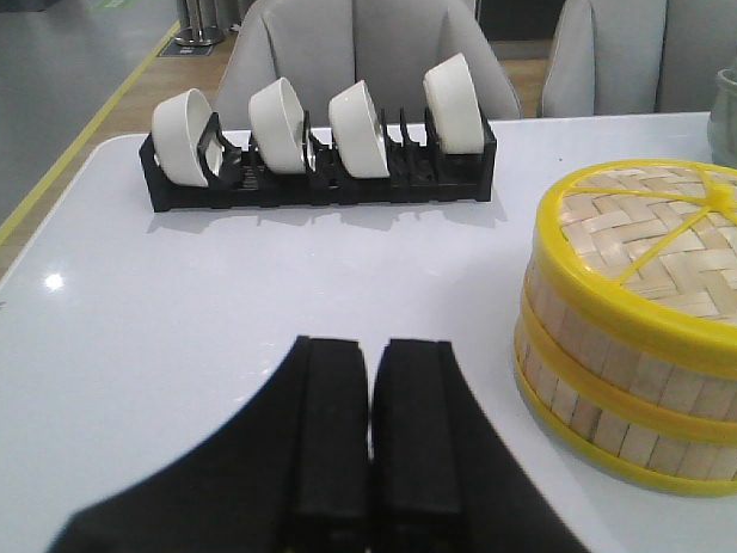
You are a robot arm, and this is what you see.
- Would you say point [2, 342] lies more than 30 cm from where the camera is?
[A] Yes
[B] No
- A
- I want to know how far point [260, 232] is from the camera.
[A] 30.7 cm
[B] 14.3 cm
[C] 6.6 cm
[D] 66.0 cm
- D
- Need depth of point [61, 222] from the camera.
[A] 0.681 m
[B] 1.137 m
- A
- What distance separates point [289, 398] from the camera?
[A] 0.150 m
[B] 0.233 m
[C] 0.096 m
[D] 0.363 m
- C
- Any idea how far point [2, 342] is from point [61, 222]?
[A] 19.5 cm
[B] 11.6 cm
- A
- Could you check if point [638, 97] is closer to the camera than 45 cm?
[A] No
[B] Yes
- A
